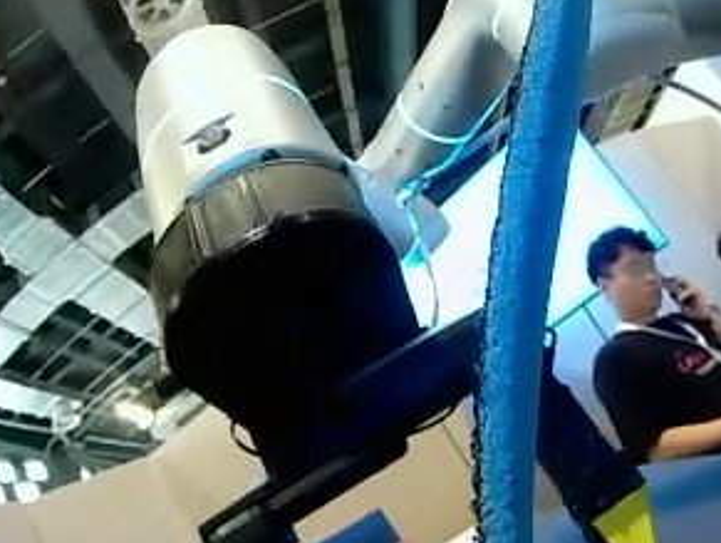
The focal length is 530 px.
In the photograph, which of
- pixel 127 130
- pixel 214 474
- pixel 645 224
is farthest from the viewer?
pixel 127 130

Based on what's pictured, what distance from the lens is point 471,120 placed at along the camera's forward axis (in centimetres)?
55.5

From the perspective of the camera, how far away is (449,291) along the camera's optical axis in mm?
2036

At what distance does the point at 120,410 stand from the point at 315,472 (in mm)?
7022

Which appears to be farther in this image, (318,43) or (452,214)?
(318,43)

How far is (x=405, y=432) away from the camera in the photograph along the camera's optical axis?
0.163 metres

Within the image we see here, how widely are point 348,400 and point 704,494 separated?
46.2 centimetres

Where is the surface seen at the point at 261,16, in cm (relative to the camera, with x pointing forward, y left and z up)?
(431.0, 103.1, 231.0)

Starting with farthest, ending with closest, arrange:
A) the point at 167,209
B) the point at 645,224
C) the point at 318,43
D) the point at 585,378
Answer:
the point at 318,43, the point at 585,378, the point at 645,224, the point at 167,209

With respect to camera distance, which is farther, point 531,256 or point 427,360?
point 427,360

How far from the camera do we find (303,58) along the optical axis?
4875 millimetres

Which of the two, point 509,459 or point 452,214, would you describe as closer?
point 509,459

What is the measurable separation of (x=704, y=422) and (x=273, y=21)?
4.610 m

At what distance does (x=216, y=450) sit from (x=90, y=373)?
4484 millimetres

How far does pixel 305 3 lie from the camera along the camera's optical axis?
4345 mm

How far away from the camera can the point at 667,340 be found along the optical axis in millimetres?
1204

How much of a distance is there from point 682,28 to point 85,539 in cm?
279.7

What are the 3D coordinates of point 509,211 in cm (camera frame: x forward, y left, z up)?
(6.9, -2.0, 0.8)

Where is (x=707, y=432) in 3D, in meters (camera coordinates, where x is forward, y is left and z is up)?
(0.970, -0.791, -0.350)

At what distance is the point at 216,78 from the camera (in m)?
0.254

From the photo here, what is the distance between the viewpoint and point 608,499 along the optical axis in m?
0.125

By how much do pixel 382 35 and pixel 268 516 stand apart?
507.7 centimetres

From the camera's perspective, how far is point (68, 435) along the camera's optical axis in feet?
20.046
